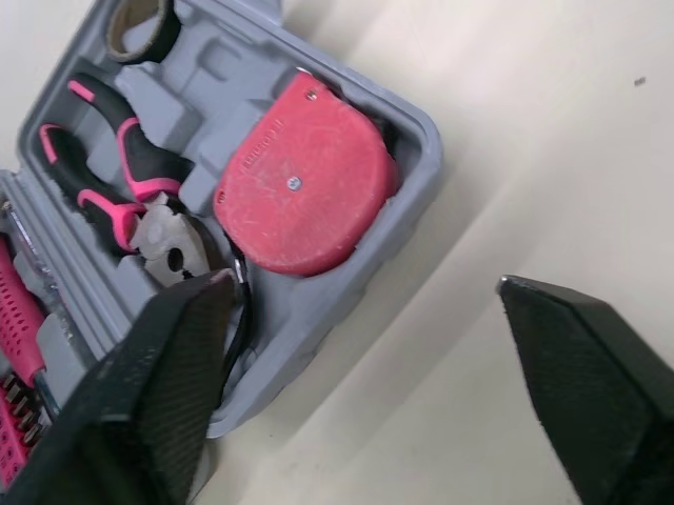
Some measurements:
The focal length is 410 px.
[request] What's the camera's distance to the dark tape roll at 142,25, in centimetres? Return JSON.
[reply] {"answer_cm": 18.9}
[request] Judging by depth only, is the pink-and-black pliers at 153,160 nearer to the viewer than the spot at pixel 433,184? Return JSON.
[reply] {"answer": false}
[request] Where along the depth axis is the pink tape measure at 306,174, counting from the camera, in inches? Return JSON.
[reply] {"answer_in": 4.9}
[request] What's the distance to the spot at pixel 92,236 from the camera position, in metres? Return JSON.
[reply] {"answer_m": 0.174}
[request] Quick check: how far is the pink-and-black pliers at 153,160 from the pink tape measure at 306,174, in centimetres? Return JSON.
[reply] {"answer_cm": 7.6}
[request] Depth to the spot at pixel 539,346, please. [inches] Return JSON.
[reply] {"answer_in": 3.2}
